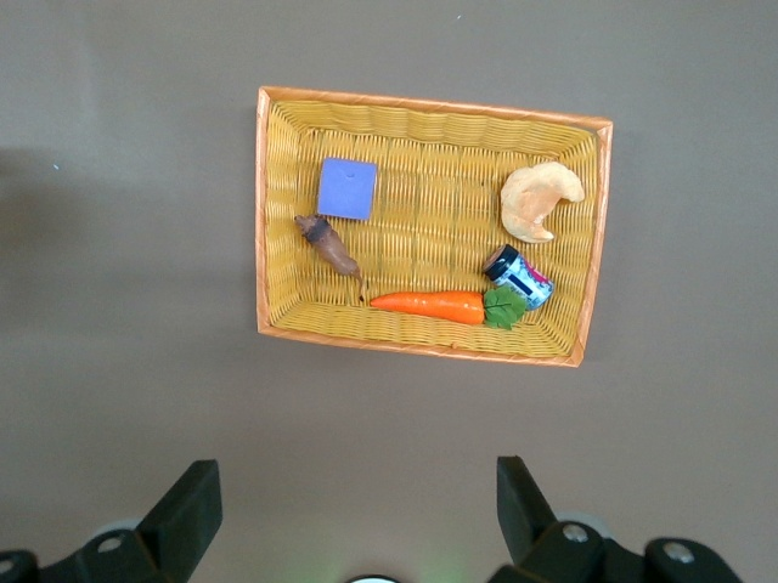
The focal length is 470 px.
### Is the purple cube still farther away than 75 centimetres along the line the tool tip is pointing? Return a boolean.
False

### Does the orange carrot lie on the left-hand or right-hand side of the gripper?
Right.

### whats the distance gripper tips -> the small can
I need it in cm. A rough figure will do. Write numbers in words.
Forty-three centimetres.

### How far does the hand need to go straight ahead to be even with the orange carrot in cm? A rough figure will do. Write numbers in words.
Forty-two centimetres.

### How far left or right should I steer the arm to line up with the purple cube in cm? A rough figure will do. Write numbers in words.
Left four centimetres.

